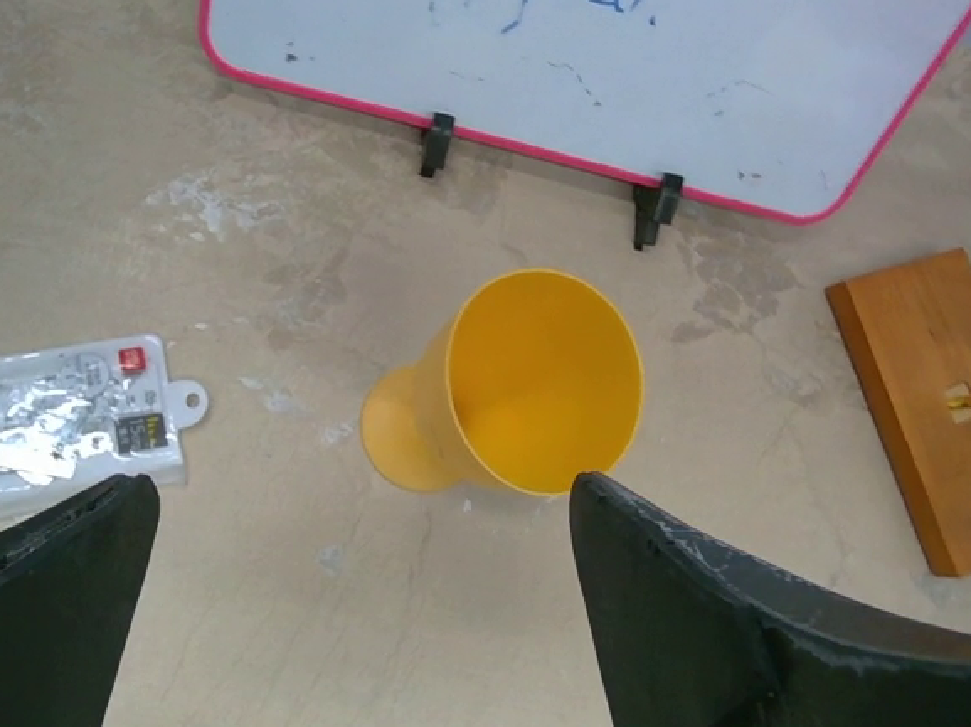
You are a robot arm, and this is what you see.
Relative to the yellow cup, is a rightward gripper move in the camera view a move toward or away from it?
toward
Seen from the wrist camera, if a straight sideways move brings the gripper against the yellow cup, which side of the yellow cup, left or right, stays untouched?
right
